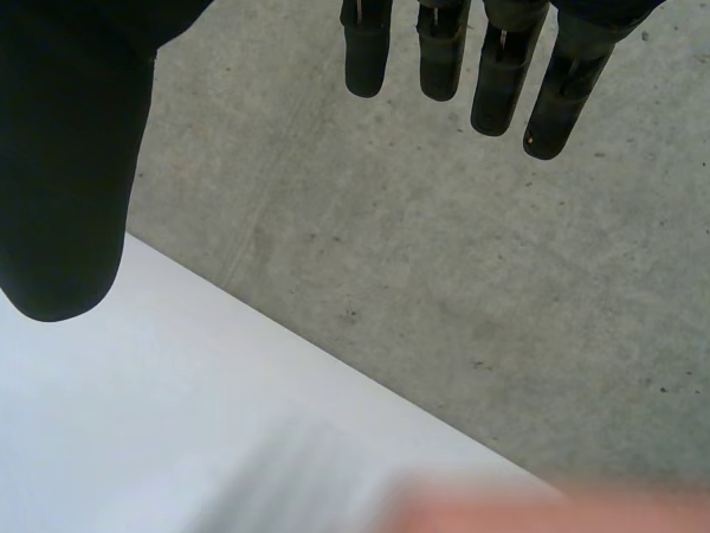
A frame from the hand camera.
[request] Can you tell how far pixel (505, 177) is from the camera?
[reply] I'd estimate 65.1 centimetres.
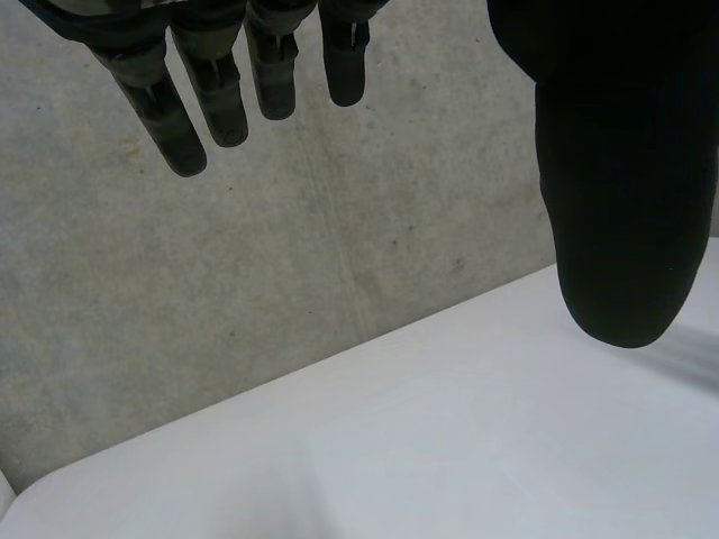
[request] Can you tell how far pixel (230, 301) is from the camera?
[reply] I'd estimate 69.7 centimetres.
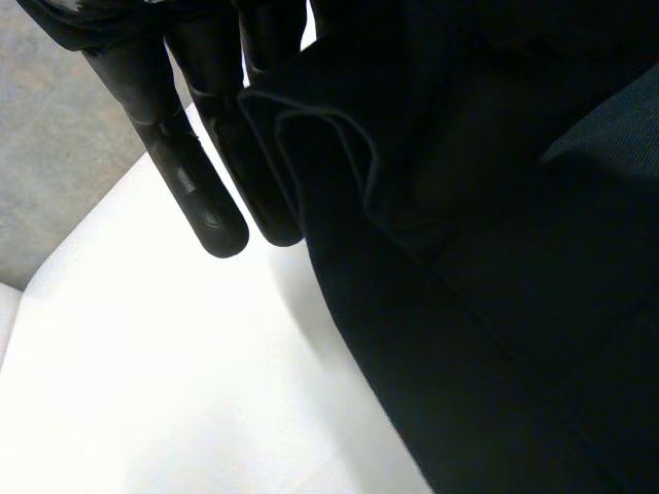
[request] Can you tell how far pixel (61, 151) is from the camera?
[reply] I'd estimate 53.0 centimetres.
